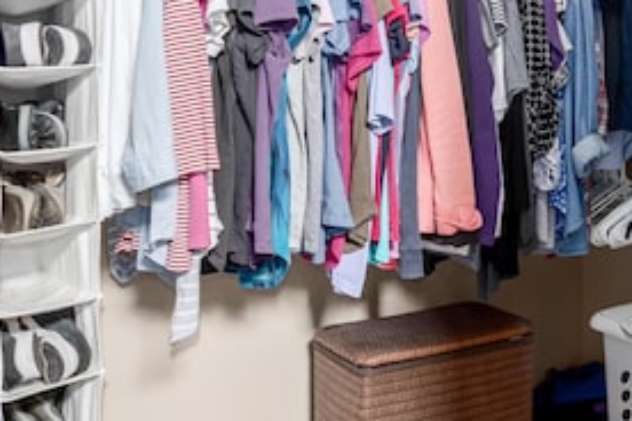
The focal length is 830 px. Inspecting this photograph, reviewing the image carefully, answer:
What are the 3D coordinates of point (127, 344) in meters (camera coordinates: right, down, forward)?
(-0.42, 0.30, 1.99)

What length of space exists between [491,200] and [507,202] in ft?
0.35

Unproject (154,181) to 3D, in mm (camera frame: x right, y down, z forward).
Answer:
(-293, -56, 1597)

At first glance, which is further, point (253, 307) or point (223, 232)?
point (253, 307)

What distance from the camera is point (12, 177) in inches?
68.0

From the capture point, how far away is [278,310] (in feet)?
7.26

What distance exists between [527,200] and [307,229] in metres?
0.58

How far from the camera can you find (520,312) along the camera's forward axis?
2704mm

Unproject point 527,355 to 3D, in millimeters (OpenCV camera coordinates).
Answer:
(565, 386, 2178)

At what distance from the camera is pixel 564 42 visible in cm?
207

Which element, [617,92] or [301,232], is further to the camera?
[617,92]

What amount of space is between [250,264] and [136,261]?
230 millimetres

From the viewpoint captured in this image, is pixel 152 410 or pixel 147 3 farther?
pixel 152 410

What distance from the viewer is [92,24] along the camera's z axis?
5.34 ft

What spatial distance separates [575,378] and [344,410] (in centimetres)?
96

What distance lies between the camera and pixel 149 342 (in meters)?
2.02

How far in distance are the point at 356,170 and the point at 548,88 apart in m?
0.58

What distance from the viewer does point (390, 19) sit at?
1.82m

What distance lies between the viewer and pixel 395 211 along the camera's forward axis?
1876 millimetres

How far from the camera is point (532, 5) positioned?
6.64 ft

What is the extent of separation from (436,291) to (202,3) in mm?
1209
